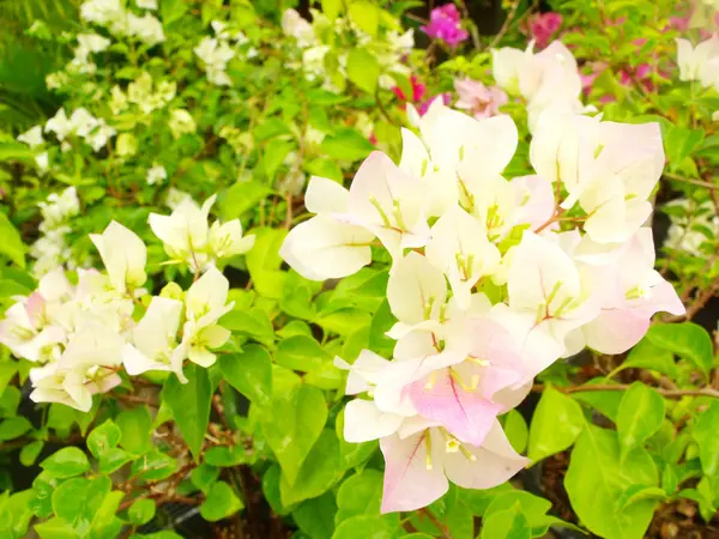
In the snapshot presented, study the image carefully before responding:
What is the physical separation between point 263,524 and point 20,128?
133cm

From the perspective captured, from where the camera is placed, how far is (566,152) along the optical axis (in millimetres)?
373

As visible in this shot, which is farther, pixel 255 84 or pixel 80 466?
pixel 255 84

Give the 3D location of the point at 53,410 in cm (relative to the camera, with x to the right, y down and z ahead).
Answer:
(-33, 15, 65)

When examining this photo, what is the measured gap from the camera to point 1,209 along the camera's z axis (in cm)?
112

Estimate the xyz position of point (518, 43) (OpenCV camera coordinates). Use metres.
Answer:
(0.53, -0.75, 1.98)

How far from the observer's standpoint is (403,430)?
323 millimetres

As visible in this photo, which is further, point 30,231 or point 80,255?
point 30,231

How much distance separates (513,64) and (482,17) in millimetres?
2058

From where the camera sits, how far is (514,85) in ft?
2.15

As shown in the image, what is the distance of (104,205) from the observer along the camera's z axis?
119 cm

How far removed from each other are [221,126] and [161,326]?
89 centimetres

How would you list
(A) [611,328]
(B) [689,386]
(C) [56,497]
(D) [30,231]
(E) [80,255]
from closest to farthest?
(A) [611,328]
(C) [56,497]
(B) [689,386]
(E) [80,255]
(D) [30,231]

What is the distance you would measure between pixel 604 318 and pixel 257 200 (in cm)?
50

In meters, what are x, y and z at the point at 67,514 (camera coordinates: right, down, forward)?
(-0.21, 0.18, 0.43)

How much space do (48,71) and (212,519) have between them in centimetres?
150

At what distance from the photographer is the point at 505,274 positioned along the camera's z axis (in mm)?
339

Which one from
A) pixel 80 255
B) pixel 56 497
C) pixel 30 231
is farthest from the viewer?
pixel 30 231

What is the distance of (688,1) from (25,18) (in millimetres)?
1674

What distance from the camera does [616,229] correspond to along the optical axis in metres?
0.35

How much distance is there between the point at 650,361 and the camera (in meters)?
0.49

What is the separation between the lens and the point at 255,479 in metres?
0.78
